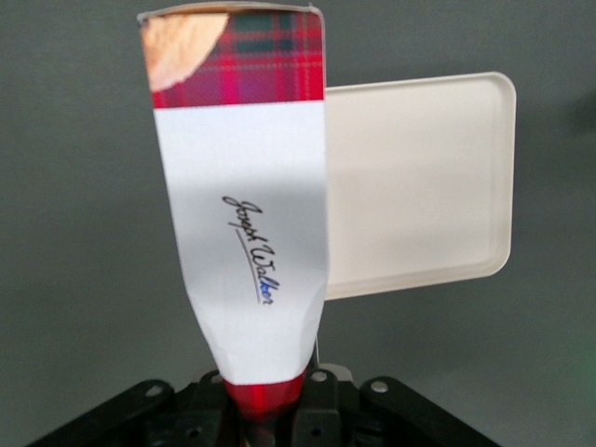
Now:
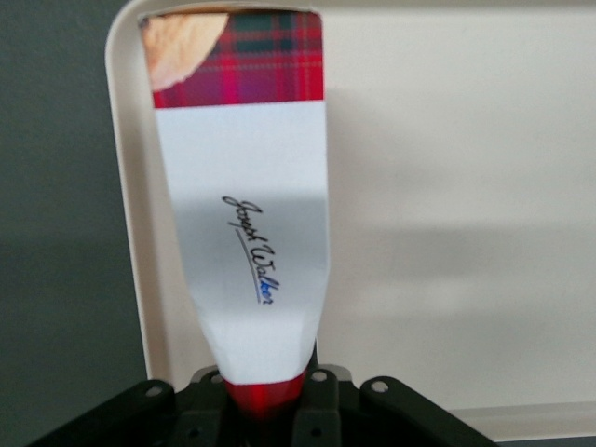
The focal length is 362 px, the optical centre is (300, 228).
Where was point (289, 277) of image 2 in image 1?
moved
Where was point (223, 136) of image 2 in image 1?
moved
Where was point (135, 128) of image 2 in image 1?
hidden
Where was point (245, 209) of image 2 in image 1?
moved
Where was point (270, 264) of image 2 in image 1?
moved
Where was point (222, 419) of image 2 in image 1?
on the gripper
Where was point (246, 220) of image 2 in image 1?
moved
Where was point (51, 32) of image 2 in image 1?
hidden
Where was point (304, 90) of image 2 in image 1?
moved
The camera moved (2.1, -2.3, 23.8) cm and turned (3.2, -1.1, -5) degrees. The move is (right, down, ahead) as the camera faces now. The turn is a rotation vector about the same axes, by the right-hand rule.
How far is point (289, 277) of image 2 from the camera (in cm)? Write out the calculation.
Same point in image 1: it moved, so can't triangulate
Estimated depth ≈ 10.2 cm
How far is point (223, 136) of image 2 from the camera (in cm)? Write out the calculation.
Same point in image 1: it moved, so can't triangulate
Estimated depth ≈ 8.8 cm
